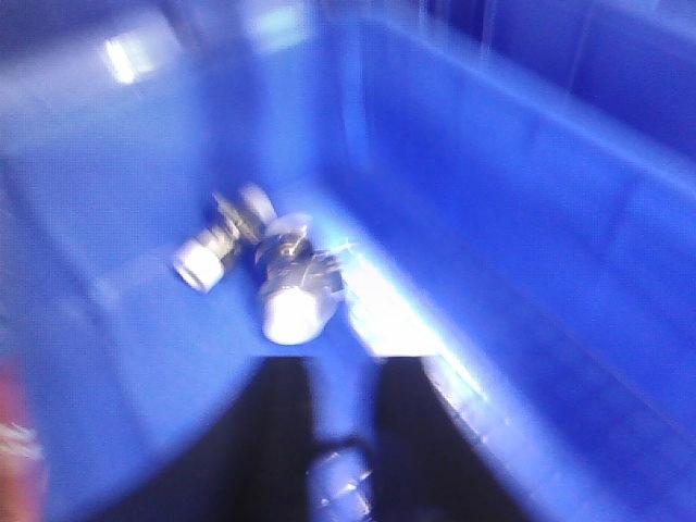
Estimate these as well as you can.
**Now determine: the surface at (458, 188) or the surface at (694, 308), which is farther from the camera?
1) the surface at (694, 308) 2) the surface at (458, 188)**
2) the surface at (458, 188)

**Depth of the blue box at (522, 197) from the viewer?
1) 36.9 cm 2) 57.2 cm**
1) 36.9 cm

**Give me the difference in range between the surface at (663, 258) and the surface at (218, 427), the first being farther.
1) 5.6 cm 2) 21.1 cm 3) 8.7 cm 4) 13.6 cm**
2) 21.1 cm

**What distance separates the surface at (269, 288) from the camera?
1) 26.2 cm 2) 42.0 cm**
2) 42.0 cm

**How far is the surface at (159, 289) from where the picture was taken?
1) 147.9 cm 2) 81.8 cm 3) 25.0 cm 4) 45.3 cm**
4) 45.3 cm

**Give me the depth of the surface at (131, 375).
1) 62.4 cm 2) 41.6 cm**
2) 41.6 cm

**Please determine how far apart the surface at (458, 188) and the blue box at (522, 197) are.
1) 4.5 cm 2) 6.8 cm 3) 10.5 cm 4) 2.9 cm**
2) 6.8 cm

